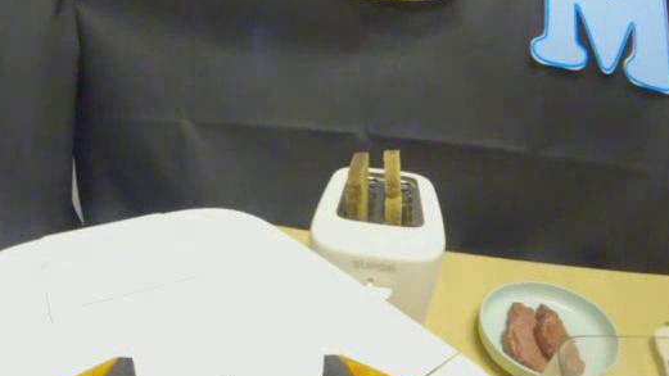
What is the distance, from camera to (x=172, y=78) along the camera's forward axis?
30.49 inches

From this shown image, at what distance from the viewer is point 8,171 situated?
2.106 feet

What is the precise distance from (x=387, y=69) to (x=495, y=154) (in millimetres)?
267

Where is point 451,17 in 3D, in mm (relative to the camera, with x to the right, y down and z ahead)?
(231, -341, 667)

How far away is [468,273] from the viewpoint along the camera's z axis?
2.207 ft

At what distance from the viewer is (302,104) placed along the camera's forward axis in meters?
0.76

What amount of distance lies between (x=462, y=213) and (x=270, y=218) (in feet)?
1.31

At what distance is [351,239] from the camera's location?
413 millimetres

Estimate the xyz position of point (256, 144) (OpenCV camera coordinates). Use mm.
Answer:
(-154, -99, 803)

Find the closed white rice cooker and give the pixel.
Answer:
[190, 306]

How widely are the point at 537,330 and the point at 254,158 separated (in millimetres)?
623

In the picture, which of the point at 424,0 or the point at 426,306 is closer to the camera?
the point at 426,306

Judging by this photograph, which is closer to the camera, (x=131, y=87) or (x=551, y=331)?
(x=551, y=331)

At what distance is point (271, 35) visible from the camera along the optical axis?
28.38 inches

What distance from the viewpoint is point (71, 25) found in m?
0.72

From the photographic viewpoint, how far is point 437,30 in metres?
0.68

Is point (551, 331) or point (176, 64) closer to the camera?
point (551, 331)

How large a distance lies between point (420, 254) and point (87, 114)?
83.7cm
